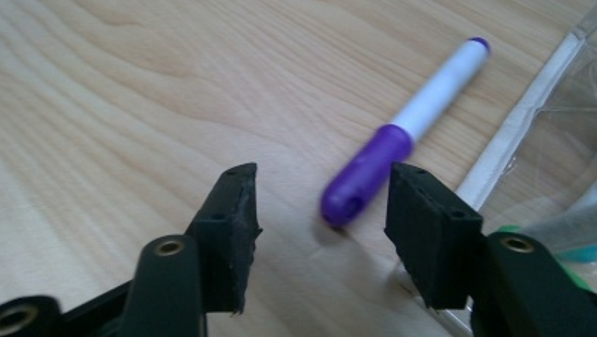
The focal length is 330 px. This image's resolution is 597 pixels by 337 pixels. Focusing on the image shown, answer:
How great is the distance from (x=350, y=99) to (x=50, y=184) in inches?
5.10

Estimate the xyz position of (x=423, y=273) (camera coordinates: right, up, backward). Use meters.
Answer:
(0.029, -0.024, -0.076)

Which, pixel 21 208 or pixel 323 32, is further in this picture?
pixel 323 32

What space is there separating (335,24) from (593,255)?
15.6cm

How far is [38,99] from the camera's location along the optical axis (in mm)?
140

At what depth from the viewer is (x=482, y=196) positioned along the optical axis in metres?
0.134

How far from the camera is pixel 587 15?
0.218 meters

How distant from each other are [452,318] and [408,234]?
0.131 ft

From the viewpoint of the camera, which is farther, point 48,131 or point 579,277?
point 48,131

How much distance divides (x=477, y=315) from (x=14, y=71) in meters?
0.201

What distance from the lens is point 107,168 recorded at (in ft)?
0.413

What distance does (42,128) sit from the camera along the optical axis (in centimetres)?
13.3

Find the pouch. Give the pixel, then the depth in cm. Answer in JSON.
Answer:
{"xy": [549, 128], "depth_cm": 16.0}

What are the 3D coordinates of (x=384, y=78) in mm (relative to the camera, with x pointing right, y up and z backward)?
(44, 46, -167)

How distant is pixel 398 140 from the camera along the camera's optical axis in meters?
0.129

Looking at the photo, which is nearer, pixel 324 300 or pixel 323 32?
pixel 324 300

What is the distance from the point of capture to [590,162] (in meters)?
0.151

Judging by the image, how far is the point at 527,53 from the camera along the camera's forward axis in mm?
190
